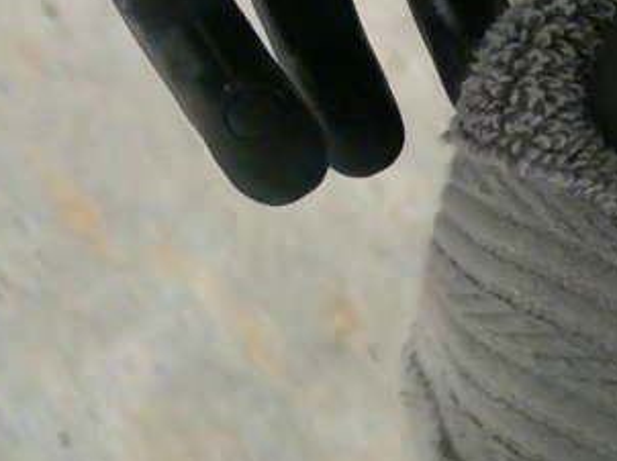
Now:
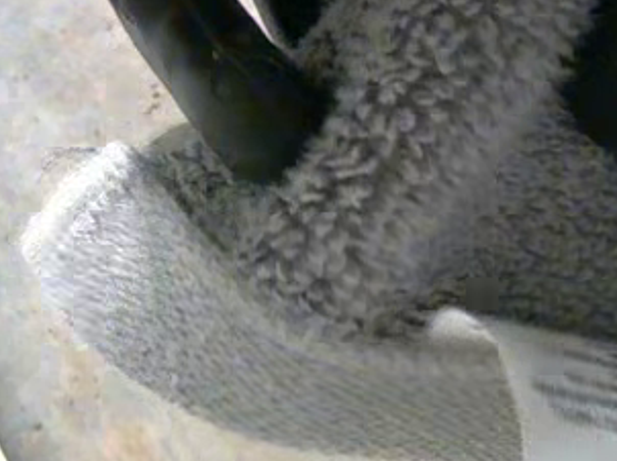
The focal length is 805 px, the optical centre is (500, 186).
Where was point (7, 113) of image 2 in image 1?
out of view
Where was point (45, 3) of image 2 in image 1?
out of view
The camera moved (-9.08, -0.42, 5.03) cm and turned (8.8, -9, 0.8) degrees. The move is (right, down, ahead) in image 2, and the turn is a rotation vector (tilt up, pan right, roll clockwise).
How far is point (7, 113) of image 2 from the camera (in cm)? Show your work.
In image 1: out of view, so can't triangulate
Depth ≈ 66.6 cm
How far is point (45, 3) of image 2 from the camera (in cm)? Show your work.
In image 1: out of view, so can't triangulate
Depth ≈ 70.3 cm
